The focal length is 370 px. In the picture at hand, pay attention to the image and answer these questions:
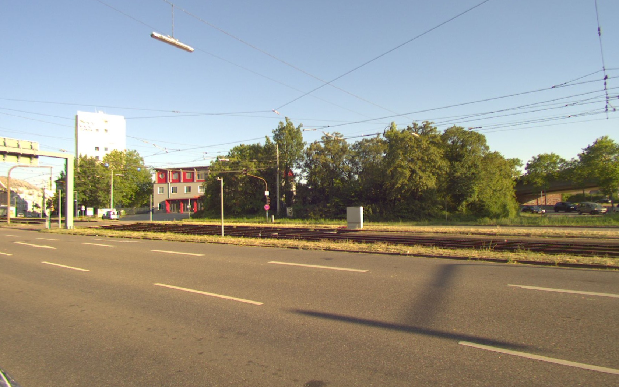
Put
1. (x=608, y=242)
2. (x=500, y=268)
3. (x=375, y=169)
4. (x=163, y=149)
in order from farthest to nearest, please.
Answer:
(x=375, y=169), (x=163, y=149), (x=608, y=242), (x=500, y=268)

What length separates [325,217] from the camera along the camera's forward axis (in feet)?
152

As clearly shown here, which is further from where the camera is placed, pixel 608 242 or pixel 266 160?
pixel 266 160

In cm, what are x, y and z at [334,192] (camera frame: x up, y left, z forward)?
(8, -345, 5053)

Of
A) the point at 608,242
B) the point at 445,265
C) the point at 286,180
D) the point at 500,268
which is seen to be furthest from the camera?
the point at 286,180

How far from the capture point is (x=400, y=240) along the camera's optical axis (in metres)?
17.8

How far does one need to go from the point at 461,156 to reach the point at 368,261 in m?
36.9

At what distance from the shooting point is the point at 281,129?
5537 cm

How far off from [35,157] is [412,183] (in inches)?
1393

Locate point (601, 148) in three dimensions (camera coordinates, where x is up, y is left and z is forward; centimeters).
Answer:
(817, -5468, 7064)

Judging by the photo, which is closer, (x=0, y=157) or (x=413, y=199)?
(x=0, y=157)

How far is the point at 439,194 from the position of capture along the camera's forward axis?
4777cm

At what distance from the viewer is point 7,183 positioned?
3964 centimetres

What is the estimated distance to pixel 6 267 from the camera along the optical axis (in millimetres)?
9776

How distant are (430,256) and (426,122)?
3378cm

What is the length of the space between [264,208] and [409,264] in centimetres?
4656

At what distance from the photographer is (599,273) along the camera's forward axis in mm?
8168

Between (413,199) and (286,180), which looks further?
(286,180)

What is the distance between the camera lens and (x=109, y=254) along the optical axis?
12.7 m

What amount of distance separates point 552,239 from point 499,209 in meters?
28.5

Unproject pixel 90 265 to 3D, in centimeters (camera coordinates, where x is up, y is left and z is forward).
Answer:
(-197, 616, 1011)

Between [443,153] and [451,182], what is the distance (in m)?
3.96

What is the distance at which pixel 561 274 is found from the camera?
26.5 feet
